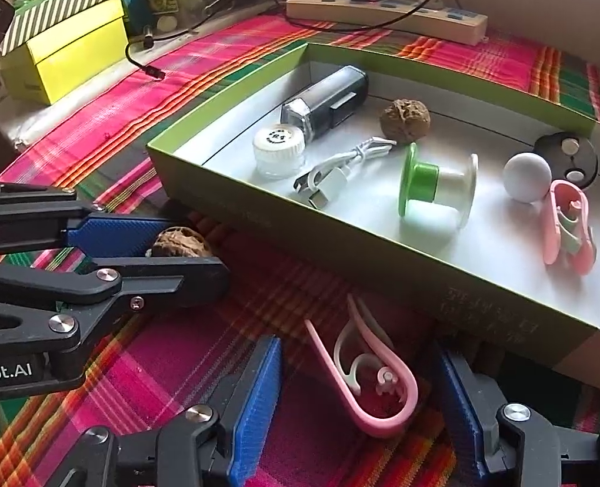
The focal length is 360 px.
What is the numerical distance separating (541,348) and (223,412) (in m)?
0.10

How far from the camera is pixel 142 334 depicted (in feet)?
0.46

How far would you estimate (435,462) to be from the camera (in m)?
0.10

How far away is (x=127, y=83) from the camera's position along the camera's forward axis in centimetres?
33.5

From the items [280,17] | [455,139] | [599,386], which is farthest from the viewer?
[280,17]

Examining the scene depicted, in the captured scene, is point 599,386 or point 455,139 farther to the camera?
point 455,139

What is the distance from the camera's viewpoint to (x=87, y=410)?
0.389 ft

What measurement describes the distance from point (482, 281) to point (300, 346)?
0.223ft

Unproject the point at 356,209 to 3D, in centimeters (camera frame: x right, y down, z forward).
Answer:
(2.6, -1.6, 16.8)

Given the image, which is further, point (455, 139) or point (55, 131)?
point (55, 131)

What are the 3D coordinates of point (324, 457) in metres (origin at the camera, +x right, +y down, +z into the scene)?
(0.006, 0.069, 0.102)

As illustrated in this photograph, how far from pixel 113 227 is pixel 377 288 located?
10.9 cm

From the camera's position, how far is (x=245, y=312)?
14.1 centimetres

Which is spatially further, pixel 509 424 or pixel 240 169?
pixel 240 169

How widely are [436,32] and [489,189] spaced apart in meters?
0.27

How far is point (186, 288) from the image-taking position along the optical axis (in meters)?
0.12

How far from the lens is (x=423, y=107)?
182mm

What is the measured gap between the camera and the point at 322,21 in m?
0.40

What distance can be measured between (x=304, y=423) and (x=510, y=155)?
0.18 metres

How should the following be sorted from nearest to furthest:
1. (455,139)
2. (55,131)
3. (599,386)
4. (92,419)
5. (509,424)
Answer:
1. (509,424)
2. (599,386)
3. (92,419)
4. (455,139)
5. (55,131)

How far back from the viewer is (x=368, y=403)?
0.11 m

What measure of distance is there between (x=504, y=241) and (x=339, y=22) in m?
0.37

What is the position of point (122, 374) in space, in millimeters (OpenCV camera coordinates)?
(-74, 52, 128)
